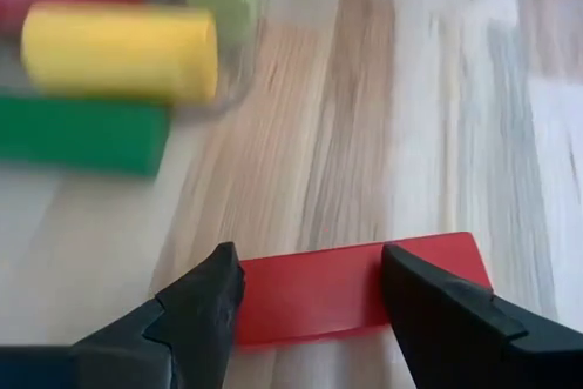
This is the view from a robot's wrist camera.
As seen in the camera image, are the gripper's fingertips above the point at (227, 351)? yes
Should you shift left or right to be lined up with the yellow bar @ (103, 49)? left
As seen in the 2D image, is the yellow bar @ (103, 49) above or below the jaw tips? above
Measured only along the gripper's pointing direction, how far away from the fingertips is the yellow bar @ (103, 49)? approximately 34mm
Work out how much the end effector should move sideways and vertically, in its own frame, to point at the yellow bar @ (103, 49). left: 66mm / up: 58mm
